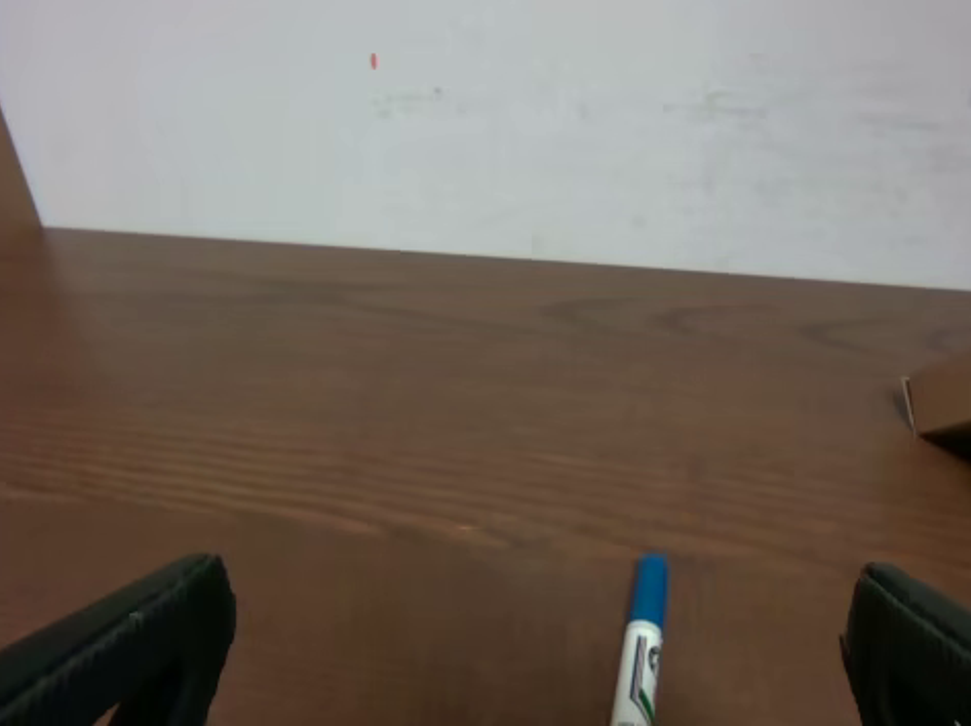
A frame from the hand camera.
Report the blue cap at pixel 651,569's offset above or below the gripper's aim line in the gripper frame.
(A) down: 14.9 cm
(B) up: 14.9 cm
(A)
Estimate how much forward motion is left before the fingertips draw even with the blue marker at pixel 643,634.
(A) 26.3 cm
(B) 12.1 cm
(B)
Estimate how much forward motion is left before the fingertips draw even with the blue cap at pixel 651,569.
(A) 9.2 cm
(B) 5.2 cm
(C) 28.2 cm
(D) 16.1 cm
(D)
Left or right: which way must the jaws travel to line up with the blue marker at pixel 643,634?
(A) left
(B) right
(B)
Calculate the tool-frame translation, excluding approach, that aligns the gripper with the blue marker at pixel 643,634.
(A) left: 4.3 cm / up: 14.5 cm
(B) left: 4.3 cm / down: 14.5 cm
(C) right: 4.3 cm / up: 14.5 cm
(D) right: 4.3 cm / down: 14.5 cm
(D)
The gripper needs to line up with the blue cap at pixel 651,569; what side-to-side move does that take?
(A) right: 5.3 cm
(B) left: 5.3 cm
(A)
